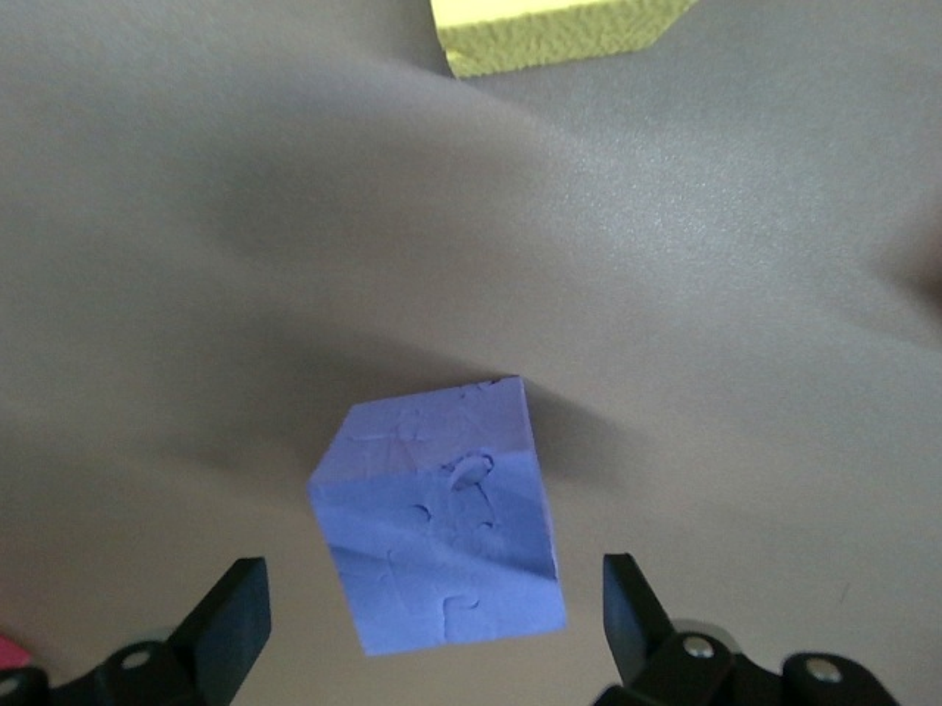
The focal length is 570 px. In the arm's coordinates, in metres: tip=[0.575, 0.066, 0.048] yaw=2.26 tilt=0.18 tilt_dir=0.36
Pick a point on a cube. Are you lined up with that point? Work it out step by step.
Cube: at (442, 530)
Spot straight below the gripper: (436, 562)
Error right in the image ≈ 0.002 m
Error up in the image ≈ 0.015 m
Image right, in the arm's axes = (cos(yaw), sin(yaw)) = (cos(2.26), sin(2.26)) = (-0.636, 0.772)
Image up, in the arm's axes = (-sin(yaw), cos(yaw)) = (-0.772, -0.636)
Move = error right × image right + error up × image up = 0.002 × (-0.636, 0.772) + 0.015 × (-0.772, -0.636) = (-0.013, -0.008) m
Target = tip + move = (0.575, 0.066) + (-0.013, -0.008) = (0.562, 0.058) m
Length of the move = √((-0.013)² + (-0.008)²) = 0.015 m
Lined up (within 0.02 m)? 0.015 < 0.02, so yes
